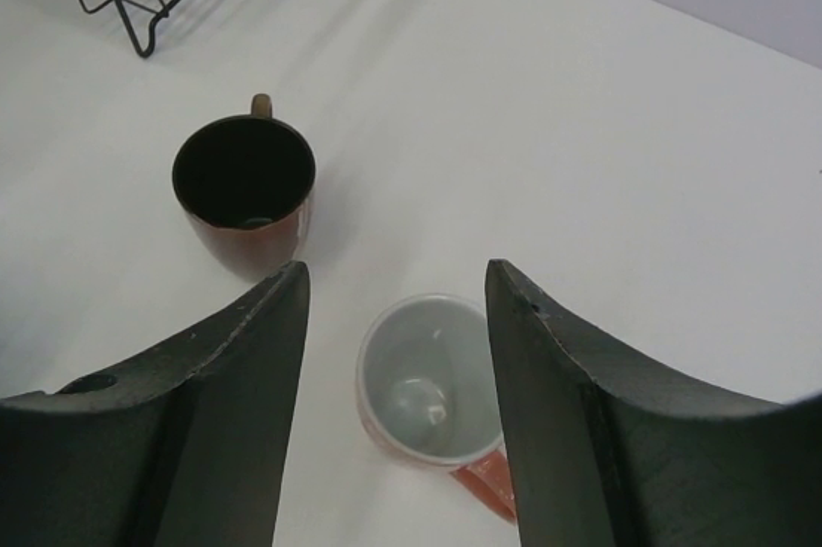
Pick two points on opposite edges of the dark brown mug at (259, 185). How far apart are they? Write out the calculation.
Physical size: about 6.5 cm
Edge pixels: (194, 227), (312, 153)
Apparent size = sqrt((312 - 194)^2 + (227 - 153)^2) = 139 px
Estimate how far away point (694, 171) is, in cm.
42.1
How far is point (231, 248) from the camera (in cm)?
27.9
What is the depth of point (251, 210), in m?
0.339
